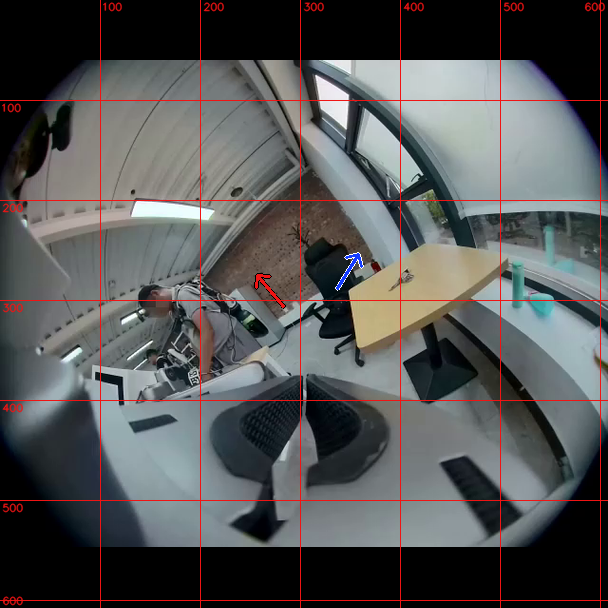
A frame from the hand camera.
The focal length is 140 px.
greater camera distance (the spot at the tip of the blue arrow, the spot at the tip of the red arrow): spot at the tip of the red arrow
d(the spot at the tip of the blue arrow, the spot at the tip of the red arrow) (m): 2.28
